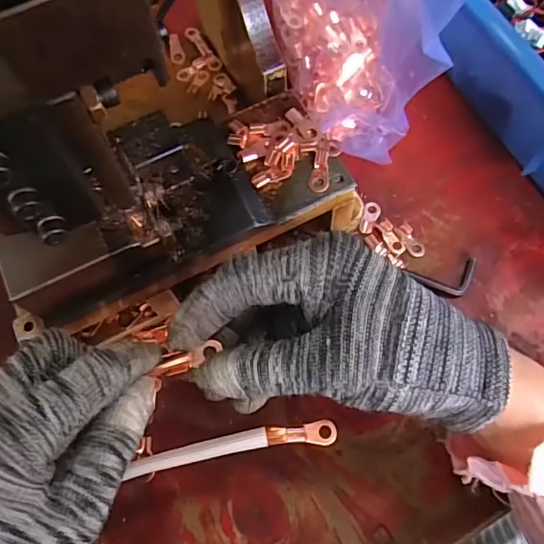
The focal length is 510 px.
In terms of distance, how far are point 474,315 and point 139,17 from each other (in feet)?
0.883

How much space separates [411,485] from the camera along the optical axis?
29.3cm

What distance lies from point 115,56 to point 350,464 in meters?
0.249

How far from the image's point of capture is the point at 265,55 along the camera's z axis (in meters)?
0.316

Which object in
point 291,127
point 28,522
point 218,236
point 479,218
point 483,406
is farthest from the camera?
point 479,218

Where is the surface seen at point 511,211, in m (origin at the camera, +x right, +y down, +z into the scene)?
(0.168, -0.043, 0.357)

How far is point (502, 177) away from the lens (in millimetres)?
365

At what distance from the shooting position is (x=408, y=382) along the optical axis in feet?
0.641

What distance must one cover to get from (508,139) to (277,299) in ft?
0.805

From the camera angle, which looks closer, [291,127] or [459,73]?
[291,127]

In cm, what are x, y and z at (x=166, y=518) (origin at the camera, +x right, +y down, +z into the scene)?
(-6.1, 14.2, 29.2)

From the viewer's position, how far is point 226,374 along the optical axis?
20.9 cm

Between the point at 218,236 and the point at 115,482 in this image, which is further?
the point at 218,236

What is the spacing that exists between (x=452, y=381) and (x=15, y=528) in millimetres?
164

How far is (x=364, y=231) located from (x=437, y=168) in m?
0.075

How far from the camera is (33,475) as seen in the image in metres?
0.175

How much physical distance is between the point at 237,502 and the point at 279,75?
26.1cm

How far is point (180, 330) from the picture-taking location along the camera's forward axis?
0.709 ft

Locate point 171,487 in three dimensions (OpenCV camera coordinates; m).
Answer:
(-0.059, 0.127, 0.299)

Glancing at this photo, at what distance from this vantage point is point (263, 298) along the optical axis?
216 mm

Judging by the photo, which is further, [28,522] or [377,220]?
[377,220]

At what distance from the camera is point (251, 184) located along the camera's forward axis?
298mm

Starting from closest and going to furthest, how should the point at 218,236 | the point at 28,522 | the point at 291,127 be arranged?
1. the point at 28,522
2. the point at 218,236
3. the point at 291,127
